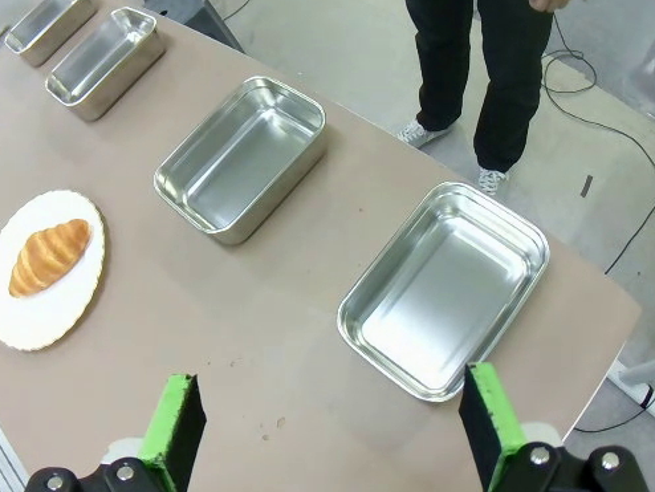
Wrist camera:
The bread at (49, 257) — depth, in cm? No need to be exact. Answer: 52 cm
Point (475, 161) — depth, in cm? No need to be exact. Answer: 148 cm
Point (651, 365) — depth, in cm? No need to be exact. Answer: 96 cm
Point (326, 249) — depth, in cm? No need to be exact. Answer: 50 cm
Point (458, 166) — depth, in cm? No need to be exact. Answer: 148 cm
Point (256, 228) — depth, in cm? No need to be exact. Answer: 52 cm
